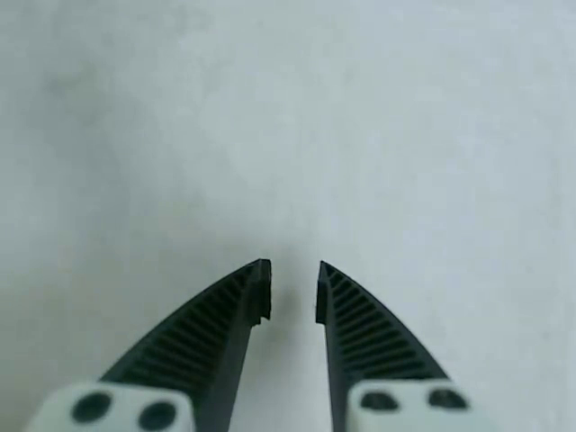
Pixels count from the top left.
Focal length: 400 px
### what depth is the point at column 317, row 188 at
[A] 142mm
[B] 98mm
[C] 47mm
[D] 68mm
[A]

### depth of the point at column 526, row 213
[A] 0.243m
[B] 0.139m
[B]

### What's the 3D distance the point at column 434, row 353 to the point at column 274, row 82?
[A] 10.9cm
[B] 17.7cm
[A]

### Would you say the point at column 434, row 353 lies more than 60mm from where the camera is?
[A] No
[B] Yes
[B]

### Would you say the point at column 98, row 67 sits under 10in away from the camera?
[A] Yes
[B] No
[A]

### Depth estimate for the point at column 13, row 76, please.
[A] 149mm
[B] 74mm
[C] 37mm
[A]

